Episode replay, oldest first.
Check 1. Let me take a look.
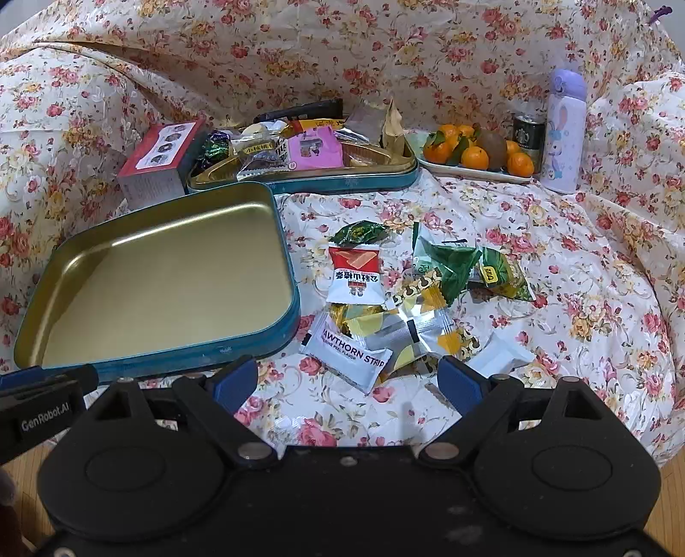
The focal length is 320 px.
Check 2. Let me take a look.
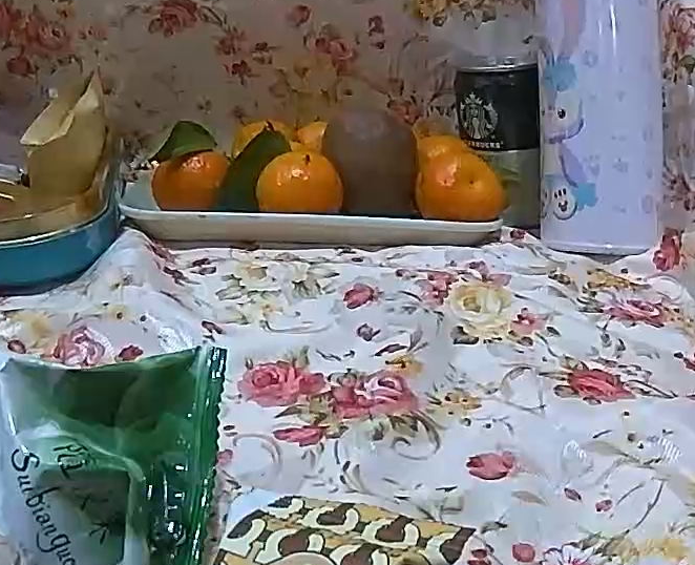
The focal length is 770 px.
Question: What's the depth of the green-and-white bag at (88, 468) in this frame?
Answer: ~155 millimeters

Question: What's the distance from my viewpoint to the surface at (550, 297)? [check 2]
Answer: ~319 millimeters

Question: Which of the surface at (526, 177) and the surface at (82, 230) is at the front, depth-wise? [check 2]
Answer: the surface at (82, 230)

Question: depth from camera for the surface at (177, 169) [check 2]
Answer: ~371 millimeters

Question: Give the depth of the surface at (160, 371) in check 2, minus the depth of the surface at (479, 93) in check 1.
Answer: -261 millimeters

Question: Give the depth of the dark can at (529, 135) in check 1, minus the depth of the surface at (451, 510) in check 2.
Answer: 225 millimeters

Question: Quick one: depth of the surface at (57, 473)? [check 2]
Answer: ~153 millimeters

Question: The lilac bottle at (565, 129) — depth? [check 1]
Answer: ~348 millimeters

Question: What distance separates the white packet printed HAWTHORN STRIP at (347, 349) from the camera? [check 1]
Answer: ~220 millimeters

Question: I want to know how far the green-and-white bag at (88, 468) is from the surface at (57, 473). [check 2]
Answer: ~7 millimeters

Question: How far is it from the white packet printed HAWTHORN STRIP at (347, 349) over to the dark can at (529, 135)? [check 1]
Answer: ~450 millimeters

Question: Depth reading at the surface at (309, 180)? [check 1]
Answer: ~361 millimeters

